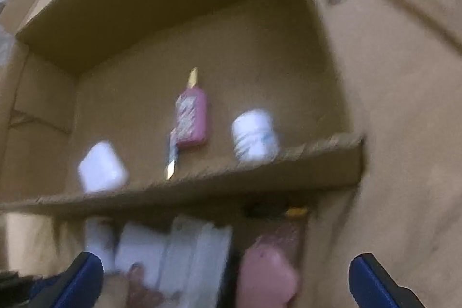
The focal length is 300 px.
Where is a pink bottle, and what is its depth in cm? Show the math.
Location: (191, 103)
Edges: (176, 108), (207, 108)
Size in the image = 207 − 176 = 31 px
Physical size ≈ 2.4 cm
Depth = focal length × physical size ÷ size in the image = 300 × 2.4 ÷ 31 = 23.2 cm
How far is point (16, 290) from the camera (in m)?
0.175
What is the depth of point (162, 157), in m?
0.233
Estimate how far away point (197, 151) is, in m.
0.220
